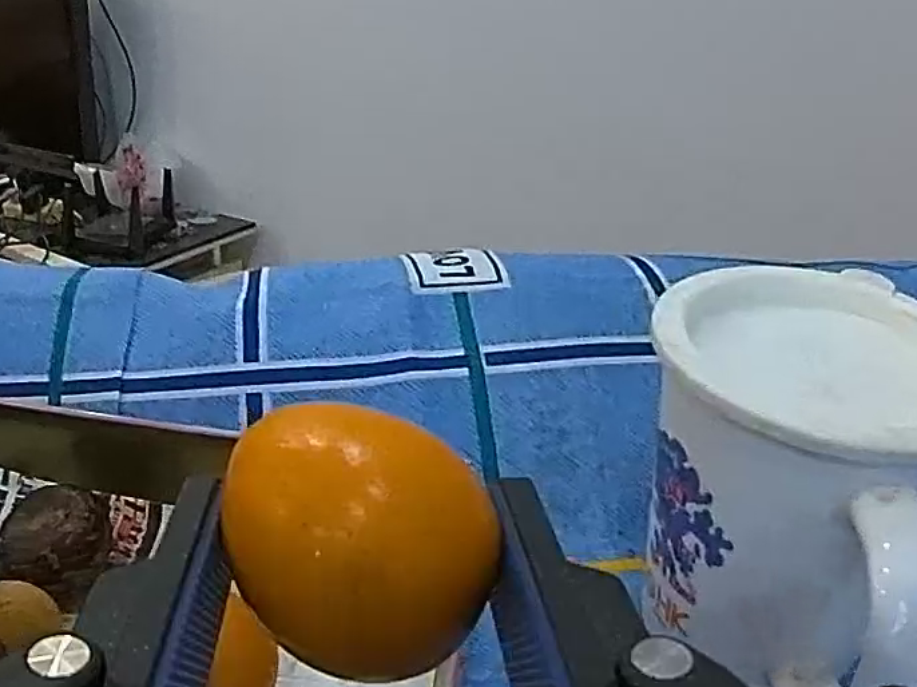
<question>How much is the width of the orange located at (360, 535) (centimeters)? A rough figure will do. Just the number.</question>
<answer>4</answer>
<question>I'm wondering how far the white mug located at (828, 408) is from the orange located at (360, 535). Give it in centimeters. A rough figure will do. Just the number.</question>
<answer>12</answer>
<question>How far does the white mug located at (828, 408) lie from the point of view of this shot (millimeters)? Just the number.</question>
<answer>161</answer>
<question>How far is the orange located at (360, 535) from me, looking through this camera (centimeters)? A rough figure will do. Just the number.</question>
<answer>10</answer>
